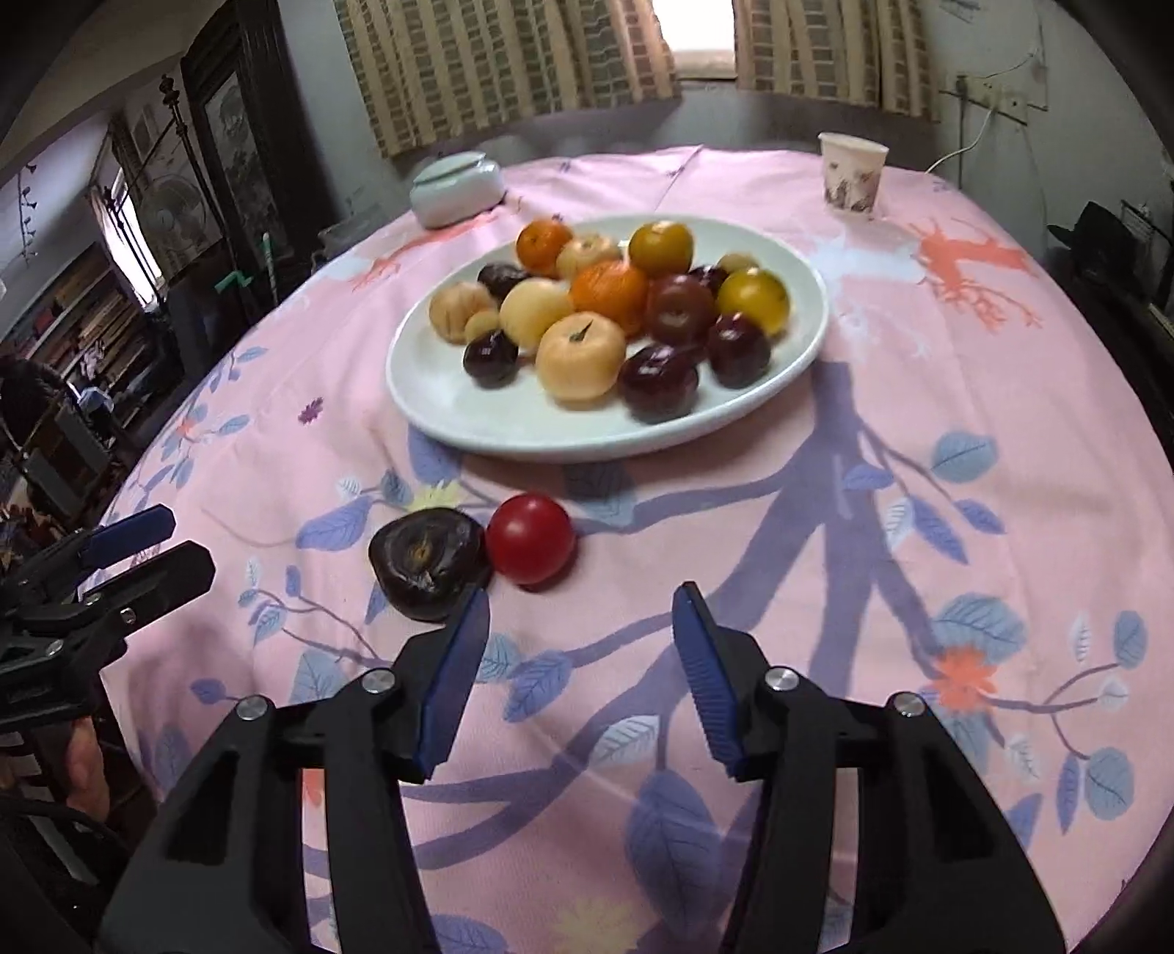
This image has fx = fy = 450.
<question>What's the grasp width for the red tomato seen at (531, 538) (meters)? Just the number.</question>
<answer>0.034</answer>
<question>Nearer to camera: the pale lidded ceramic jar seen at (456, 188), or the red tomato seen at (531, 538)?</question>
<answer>red tomato</answer>
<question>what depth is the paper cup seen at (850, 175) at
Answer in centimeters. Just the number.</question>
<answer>30.0</answer>
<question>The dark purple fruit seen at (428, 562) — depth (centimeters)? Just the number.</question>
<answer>15.7</answer>
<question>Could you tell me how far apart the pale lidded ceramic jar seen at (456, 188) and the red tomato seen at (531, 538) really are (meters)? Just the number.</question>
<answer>0.552</answer>
